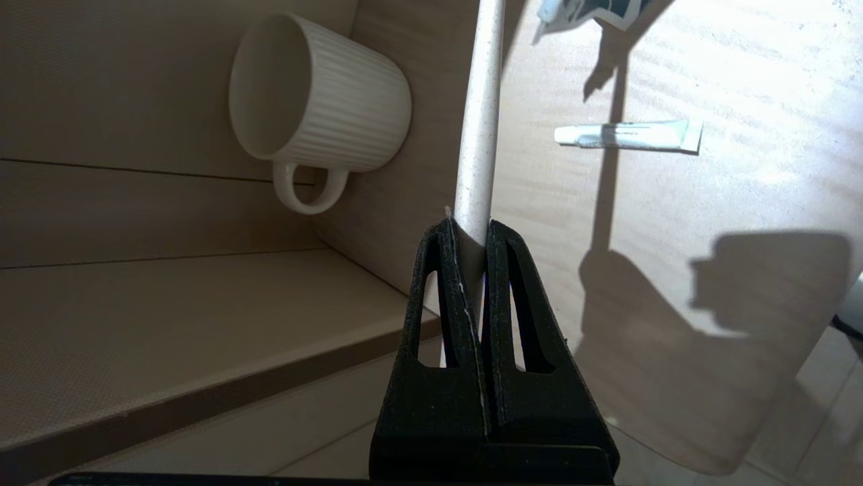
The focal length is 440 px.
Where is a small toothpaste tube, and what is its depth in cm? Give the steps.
Pixel: (628, 135)
Opposite edges: (556, 128), (701, 138)
Size in pixels = √((701 − 556)² + (138 − 128)²) = 145 px
Physical size ≈ 7.5 cm
Depth = focal length × physical size ÷ size in pixels = 440 × 7.5 ÷ 145 = 22.8 cm
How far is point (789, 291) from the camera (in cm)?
20.5
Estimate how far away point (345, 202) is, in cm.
37.2
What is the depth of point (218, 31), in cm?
29.5
